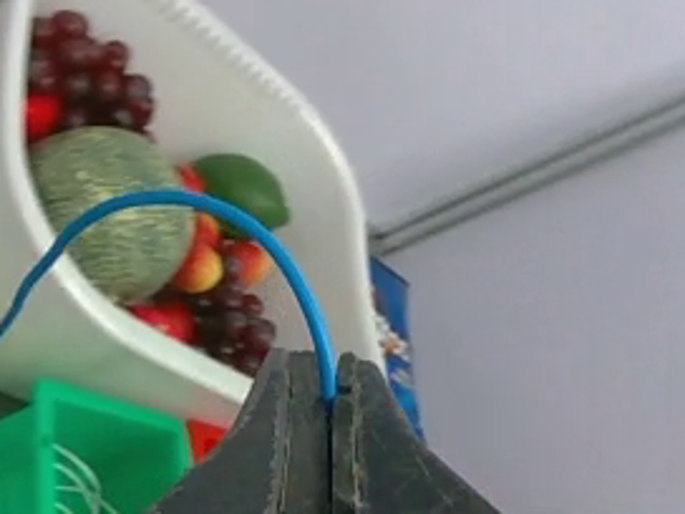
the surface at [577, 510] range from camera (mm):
970
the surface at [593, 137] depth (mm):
1097
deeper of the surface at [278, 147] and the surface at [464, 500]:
surface at [278, 147]
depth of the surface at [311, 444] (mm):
105
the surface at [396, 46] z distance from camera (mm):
944
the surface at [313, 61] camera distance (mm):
946
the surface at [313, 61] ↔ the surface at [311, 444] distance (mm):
866
